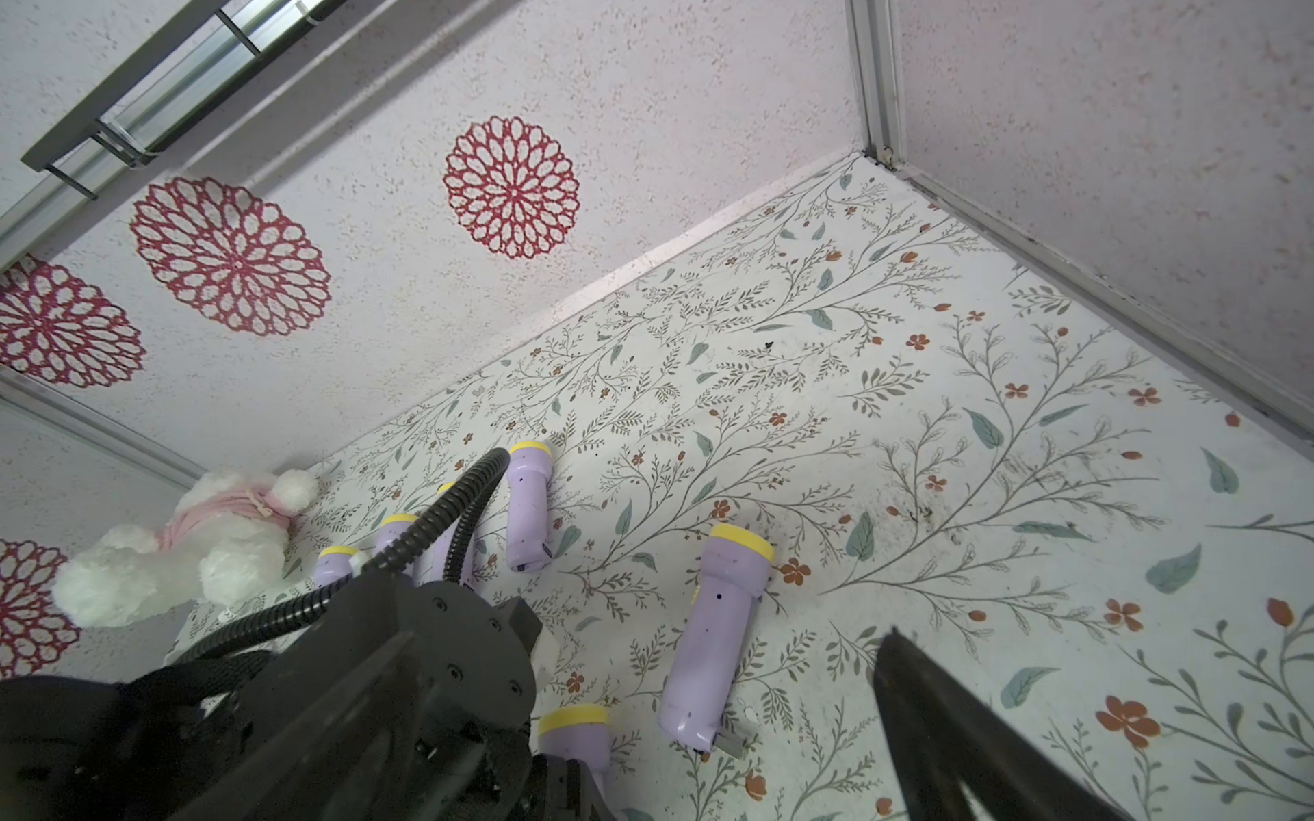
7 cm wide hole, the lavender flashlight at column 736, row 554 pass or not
yes
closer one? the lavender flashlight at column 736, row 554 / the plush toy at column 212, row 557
the lavender flashlight
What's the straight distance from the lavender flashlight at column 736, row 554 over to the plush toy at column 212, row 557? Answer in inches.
~23.1 in
